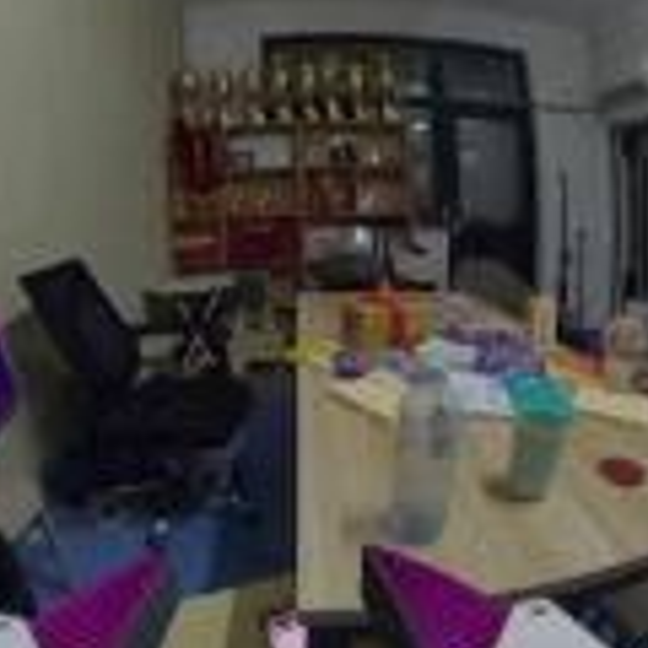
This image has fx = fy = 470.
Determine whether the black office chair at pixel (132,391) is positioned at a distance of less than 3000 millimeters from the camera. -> yes
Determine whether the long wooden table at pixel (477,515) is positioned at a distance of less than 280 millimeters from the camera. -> no
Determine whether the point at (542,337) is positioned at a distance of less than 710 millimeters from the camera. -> no
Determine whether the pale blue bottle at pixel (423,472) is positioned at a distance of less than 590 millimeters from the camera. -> yes
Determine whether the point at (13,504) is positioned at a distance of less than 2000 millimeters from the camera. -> yes
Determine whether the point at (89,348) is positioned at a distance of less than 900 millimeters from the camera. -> no
